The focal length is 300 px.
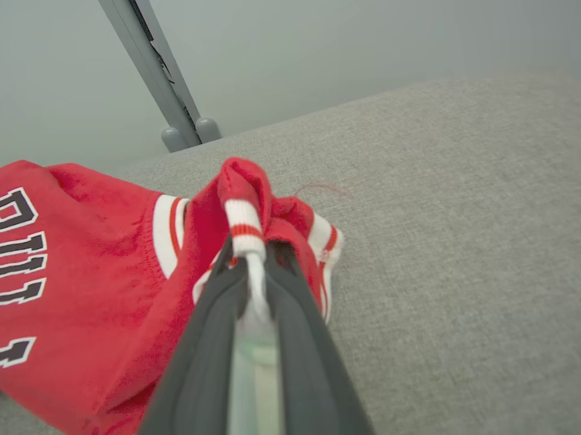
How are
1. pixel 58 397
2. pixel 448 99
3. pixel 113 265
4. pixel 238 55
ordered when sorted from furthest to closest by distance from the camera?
pixel 238 55
pixel 448 99
pixel 113 265
pixel 58 397

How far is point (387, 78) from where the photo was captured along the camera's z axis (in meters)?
0.529

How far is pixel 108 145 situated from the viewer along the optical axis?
0.541m

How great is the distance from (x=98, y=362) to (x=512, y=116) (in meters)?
0.297

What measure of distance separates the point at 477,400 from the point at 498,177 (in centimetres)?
12.7

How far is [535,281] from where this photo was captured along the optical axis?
0.145 meters

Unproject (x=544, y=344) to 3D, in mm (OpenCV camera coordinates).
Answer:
(104, 52, 129)

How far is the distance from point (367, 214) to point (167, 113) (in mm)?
470

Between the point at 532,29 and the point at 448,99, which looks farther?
the point at 532,29

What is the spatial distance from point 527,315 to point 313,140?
176mm

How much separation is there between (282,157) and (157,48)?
35.6cm

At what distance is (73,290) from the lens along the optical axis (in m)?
0.138

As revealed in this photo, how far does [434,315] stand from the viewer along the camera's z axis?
0.464 feet

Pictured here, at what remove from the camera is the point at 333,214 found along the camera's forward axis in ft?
0.618

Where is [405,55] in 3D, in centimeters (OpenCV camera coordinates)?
(18.8, -26.8, 50.3)

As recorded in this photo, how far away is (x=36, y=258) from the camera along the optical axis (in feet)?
0.488

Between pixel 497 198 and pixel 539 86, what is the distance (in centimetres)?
13.9

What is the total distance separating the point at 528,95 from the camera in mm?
238

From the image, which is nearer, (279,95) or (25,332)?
(25,332)

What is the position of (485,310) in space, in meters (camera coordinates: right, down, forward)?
(0.087, 0.041, 0.140)

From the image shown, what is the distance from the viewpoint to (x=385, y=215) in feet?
0.593

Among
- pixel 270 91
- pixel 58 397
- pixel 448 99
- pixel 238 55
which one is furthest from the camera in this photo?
pixel 270 91

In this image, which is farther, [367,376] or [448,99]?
[448,99]
